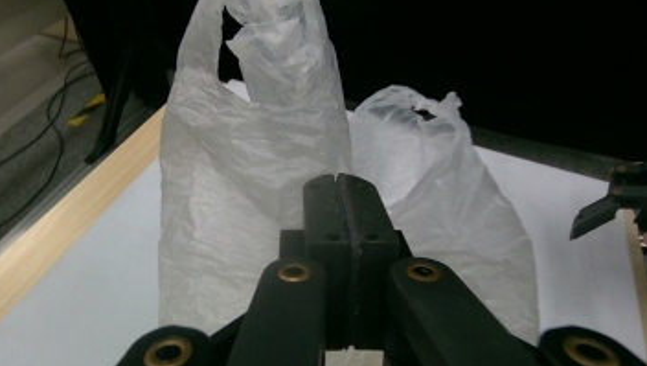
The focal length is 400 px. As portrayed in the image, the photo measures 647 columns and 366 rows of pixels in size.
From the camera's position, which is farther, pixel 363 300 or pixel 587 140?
pixel 587 140

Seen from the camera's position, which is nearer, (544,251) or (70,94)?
(544,251)

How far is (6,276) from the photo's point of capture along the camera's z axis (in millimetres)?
348

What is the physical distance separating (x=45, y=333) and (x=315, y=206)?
1.081 ft

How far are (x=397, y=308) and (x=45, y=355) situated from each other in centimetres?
34.4

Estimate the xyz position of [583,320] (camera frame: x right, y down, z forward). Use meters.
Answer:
(0.226, 0.120, 0.361)

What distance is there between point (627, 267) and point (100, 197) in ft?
1.77

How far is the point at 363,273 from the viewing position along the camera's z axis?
0.08 metres

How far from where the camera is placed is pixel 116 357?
303mm

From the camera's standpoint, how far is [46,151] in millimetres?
1392

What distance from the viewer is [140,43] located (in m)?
1.33

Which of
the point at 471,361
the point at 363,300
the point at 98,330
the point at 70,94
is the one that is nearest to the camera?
the point at 471,361

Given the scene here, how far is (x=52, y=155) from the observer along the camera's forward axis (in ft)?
4.53

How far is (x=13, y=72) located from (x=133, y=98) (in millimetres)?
614

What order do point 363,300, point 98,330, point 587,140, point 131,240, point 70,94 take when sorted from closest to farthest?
point 363,300 < point 98,330 < point 131,240 < point 587,140 < point 70,94

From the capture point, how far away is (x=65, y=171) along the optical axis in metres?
1.34

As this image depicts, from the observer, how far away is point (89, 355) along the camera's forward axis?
0.30 m

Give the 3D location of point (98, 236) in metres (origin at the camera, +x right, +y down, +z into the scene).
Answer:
(-0.219, 0.052, 0.374)

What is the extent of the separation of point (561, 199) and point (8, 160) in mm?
1647

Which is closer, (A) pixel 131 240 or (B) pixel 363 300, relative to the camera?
(B) pixel 363 300

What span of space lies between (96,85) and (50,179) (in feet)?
1.79

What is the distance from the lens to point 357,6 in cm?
93.4

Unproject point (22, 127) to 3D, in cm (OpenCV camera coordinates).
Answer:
(-116.1, -21.4, 145.8)
